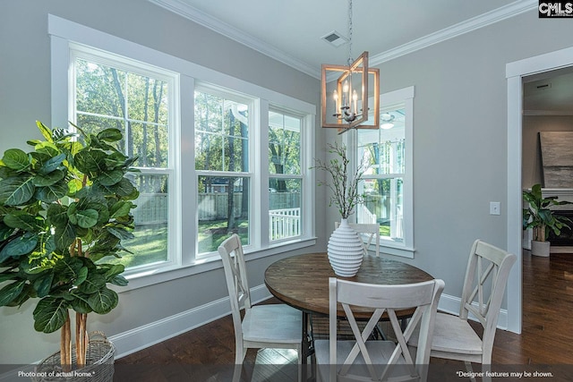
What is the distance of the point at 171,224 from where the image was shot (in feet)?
8.18

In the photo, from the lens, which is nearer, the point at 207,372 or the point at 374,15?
the point at 207,372

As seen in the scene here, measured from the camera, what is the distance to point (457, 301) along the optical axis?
9.27 feet

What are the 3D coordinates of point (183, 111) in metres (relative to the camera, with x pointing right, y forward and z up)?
(-0.96, 2.49, 0.75)

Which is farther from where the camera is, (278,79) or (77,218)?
(278,79)

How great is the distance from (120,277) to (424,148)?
10.4 feet

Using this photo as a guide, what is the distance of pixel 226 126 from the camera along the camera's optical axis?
294cm

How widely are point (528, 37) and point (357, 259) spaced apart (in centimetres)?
261

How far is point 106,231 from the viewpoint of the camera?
1.56m

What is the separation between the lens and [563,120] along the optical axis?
220 inches

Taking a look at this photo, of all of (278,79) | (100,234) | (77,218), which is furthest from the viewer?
(278,79)

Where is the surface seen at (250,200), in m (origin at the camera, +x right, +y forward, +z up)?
(-0.44, 3.18, -0.12)

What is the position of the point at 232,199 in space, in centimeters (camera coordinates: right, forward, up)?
(-61, 301, -10)

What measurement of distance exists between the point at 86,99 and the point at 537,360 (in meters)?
4.04

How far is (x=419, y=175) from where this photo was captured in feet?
10.2

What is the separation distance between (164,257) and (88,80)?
1.59m

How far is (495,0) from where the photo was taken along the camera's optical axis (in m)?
2.36

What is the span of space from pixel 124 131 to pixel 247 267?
185cm

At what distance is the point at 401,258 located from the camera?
327 cm

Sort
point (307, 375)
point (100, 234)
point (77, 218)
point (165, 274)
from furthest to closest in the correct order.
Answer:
point (165, 274) > point (307, 375) > point (100, 234) > point (77, 218)

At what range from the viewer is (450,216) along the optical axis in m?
2.88

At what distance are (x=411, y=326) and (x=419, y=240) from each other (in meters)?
2.16
